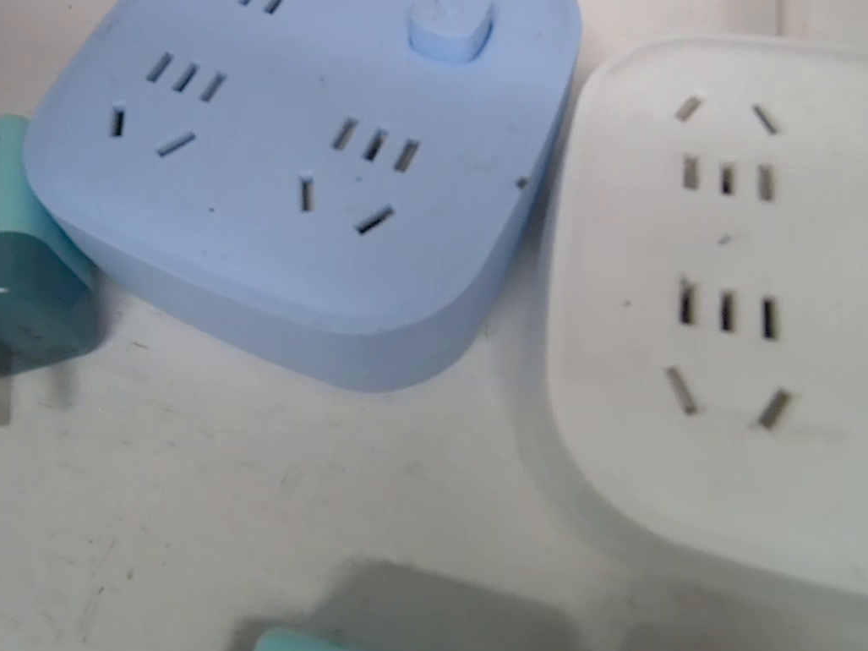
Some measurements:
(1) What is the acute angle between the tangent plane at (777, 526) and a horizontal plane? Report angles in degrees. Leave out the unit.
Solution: 17
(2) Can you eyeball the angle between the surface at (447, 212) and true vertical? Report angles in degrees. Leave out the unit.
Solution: 90
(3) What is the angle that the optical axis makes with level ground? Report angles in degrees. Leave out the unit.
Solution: 64
